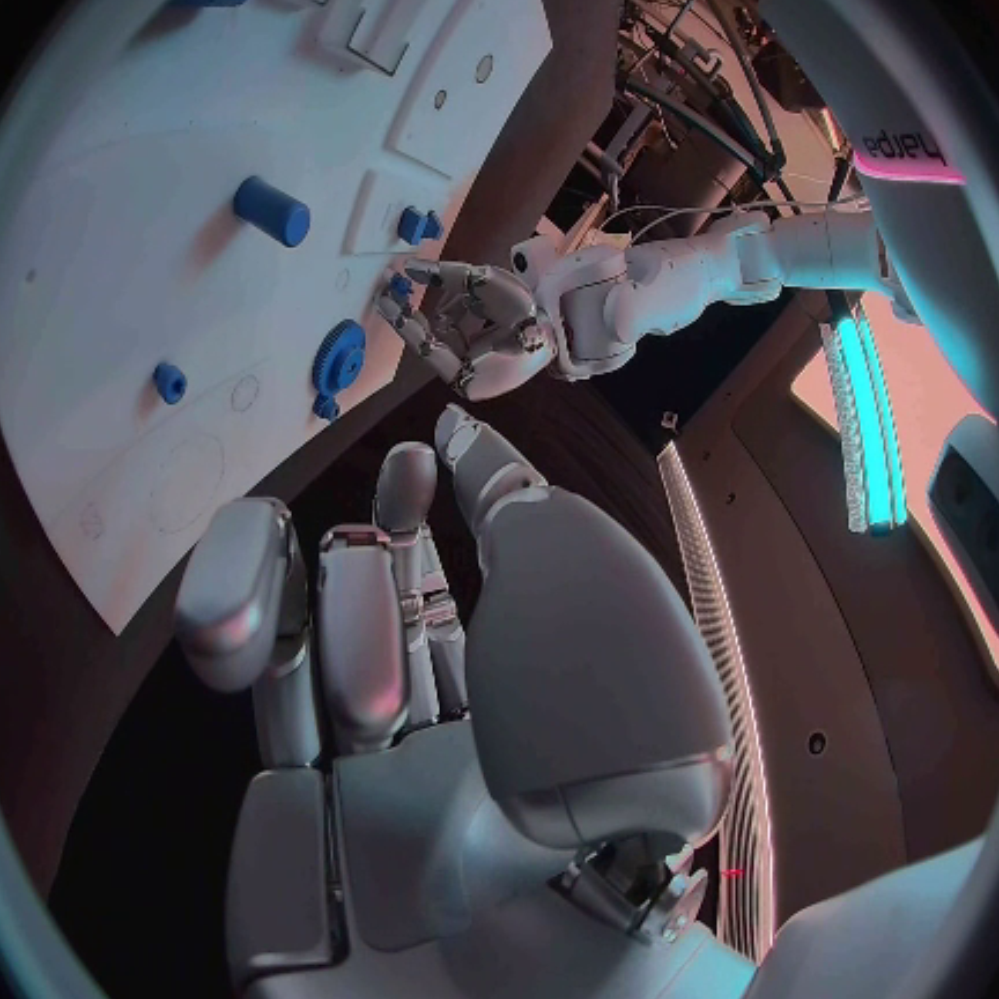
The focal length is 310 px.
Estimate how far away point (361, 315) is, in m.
0.249
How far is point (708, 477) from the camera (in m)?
2.132
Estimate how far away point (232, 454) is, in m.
0.185
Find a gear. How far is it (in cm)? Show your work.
Location: (338, 359)
Opposite edges: (314, 409), (357, 324)
Size in pixels = sqrt((357 - 314)**2 + (409 - 324)**2) = 95 px
Actual size ~ 7.5 cm
Distance = focal length * actual size / size in pixels = 310 * 7.5 / 95 = 24.5 cm
